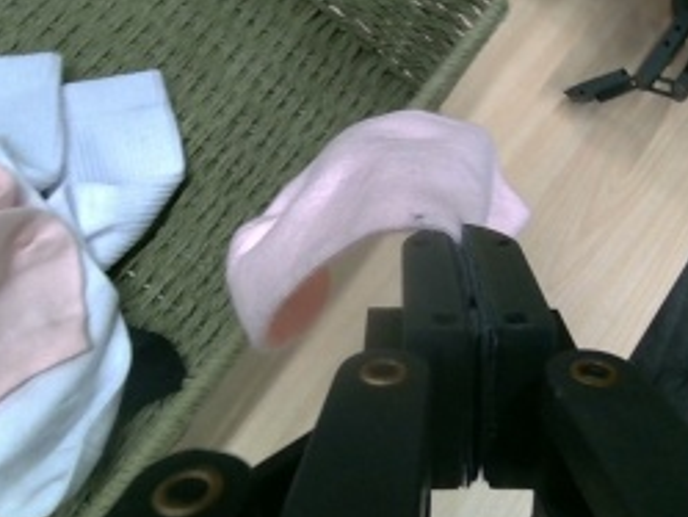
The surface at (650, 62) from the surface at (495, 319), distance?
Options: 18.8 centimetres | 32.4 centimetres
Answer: 32.4 centimetres
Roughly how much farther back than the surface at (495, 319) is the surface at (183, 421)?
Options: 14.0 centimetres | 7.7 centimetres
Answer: 14.0 centimetres
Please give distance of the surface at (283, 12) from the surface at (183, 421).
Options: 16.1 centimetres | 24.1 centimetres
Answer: 24.1 centimetres
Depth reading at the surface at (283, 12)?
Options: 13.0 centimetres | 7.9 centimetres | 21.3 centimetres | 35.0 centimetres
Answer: 35.0 centimetres
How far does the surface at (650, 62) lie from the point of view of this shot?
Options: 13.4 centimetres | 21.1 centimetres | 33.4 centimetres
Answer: 33.4 centimetres
